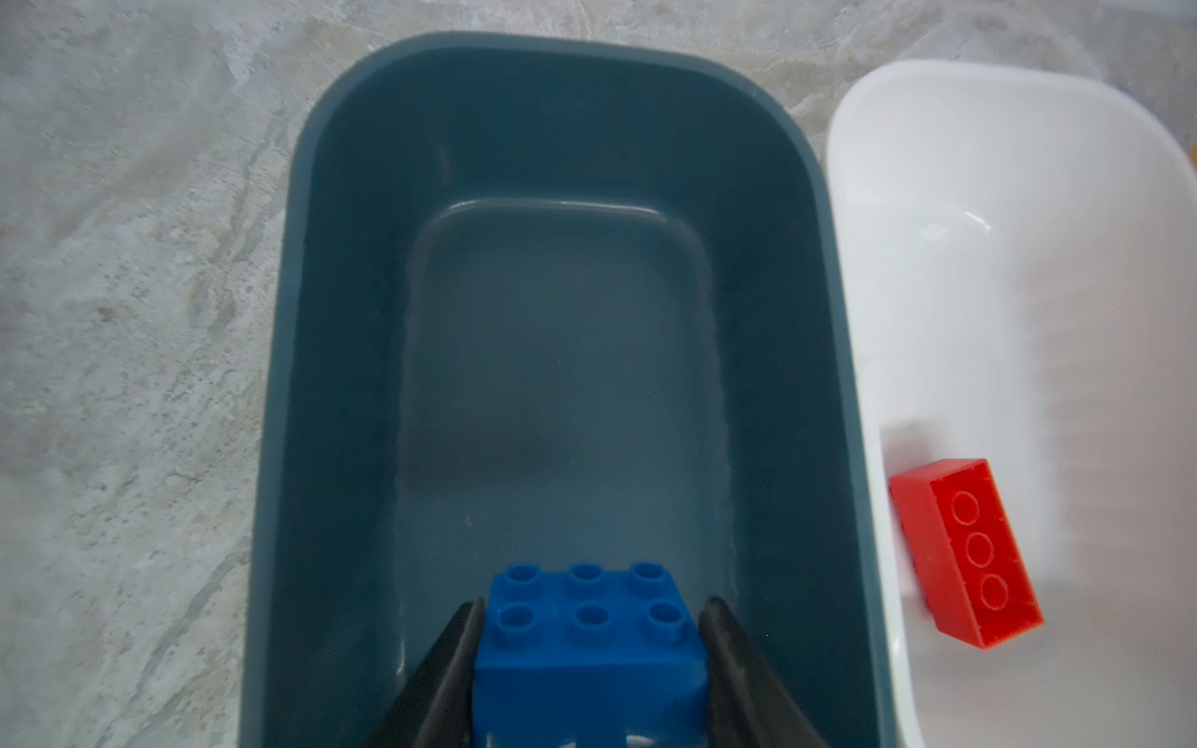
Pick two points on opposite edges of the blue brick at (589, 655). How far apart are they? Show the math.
Real size ≈ 4.0 cm
Edges: (477, 655), (706, 655)
Size in pixels = 706 - 477 = 229 px
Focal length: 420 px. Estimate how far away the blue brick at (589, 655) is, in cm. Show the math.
Depth = focal length · real size / size in pixels = 420 · 4.0 / 229 = 7.3 cm
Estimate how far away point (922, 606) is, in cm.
18.8
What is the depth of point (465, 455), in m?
0.170
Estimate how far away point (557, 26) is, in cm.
21.4
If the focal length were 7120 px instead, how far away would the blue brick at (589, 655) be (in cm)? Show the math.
Depth = focal length · real size / size in pixels = 7120 · 4.0 / 229 = 124.4 cm
